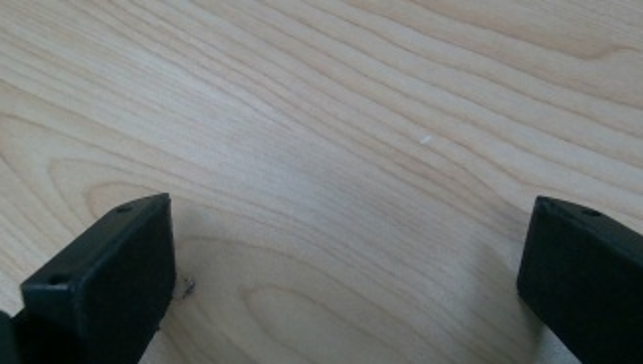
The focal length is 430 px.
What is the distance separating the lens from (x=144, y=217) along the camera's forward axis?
0.251 ft

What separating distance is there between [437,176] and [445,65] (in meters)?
0.041

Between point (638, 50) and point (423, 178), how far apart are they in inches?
3.47

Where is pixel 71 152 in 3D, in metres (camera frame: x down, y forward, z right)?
(-0.008, 0.116, -0.069)

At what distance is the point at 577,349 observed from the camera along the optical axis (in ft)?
0.242

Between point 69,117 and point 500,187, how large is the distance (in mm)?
122

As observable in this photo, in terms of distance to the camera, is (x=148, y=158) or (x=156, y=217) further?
(x=148, y=158)

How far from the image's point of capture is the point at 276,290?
99mm

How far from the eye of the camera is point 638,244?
0.224ft

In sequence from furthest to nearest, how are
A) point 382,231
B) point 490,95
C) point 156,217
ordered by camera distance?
1. point 490,95
2. point 382,231
3. point 156,217

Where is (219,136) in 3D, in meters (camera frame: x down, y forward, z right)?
(-0.013, 0.120, -0.029)

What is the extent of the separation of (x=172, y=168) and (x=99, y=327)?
60mm

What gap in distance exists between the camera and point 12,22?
0.141m

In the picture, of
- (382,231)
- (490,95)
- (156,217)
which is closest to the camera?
(156,217)

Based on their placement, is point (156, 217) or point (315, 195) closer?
point (156, 217)

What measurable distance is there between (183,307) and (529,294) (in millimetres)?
78

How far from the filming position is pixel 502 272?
10.2 cm

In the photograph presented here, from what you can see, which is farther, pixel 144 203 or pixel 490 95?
pixel 490 95

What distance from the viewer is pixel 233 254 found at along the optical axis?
103 mm

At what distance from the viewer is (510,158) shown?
11.9cm

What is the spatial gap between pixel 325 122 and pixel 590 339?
0.080 meters

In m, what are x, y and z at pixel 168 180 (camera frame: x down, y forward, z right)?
(0.000, 0.113, -0.041)

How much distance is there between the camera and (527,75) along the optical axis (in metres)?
0.134
